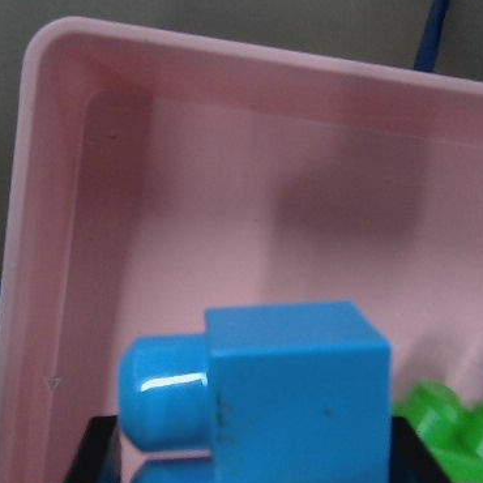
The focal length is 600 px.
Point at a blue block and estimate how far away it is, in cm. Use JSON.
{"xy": [281, 389], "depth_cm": 14.2}
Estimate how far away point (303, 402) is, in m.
0.141
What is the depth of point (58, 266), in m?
0.260
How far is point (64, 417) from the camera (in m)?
0.289
